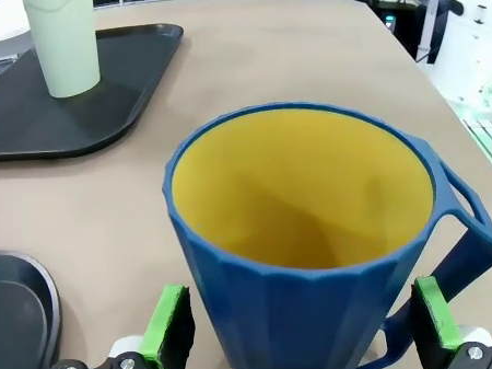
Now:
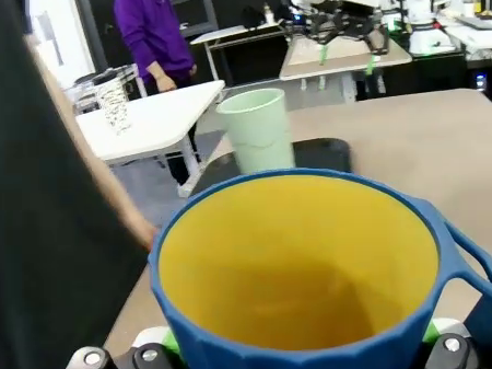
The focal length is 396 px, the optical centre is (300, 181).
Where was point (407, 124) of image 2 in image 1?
[265, 20]
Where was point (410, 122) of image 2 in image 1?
[270, 18]
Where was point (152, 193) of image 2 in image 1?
hidden
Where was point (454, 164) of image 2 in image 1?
[301, 61]
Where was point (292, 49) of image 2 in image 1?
out of view
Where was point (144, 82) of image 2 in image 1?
out of view
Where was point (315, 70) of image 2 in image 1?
out of view
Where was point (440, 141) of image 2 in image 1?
[295, 38]
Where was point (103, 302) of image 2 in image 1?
out of view
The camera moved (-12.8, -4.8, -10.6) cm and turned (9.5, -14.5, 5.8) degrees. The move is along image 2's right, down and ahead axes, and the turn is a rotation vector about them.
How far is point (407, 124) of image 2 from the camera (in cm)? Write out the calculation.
In image 1: (265, 20)
Lens distortion: too large to triangulate
Depth by eye ~ 75.3 cm
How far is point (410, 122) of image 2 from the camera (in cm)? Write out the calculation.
In image 1: (270, 18)
Lens distortion: too large to triangulate
Depth by eye ~ 75.7 cm
